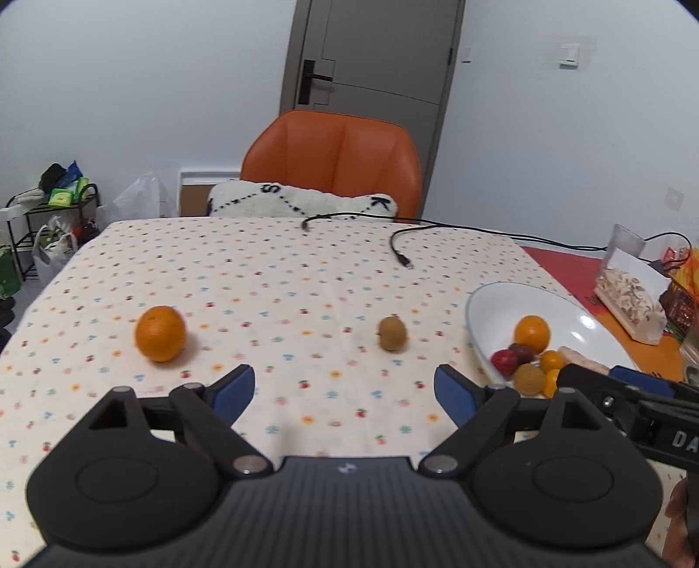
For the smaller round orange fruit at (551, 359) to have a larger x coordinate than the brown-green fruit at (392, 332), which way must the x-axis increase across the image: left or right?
right
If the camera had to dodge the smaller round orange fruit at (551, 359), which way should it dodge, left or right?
left
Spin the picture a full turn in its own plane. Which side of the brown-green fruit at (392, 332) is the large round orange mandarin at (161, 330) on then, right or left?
left
